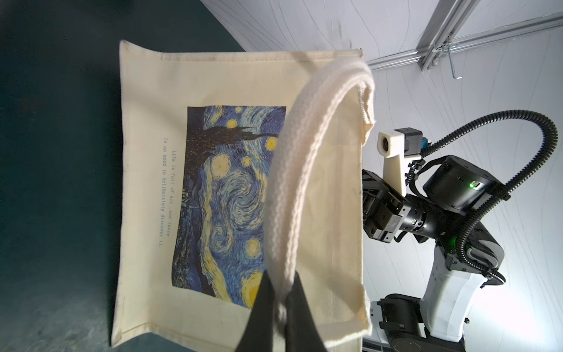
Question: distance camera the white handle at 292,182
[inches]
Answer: Depth: 3.0 in.

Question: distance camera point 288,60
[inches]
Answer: Depth: 7.7 in.

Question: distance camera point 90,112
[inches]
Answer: Depth: 9.4 in.

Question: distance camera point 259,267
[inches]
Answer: Depth: 8.2 in.

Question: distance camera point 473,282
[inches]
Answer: Depth: 11.6 in.

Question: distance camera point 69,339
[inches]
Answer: Depth: 8.2 in.

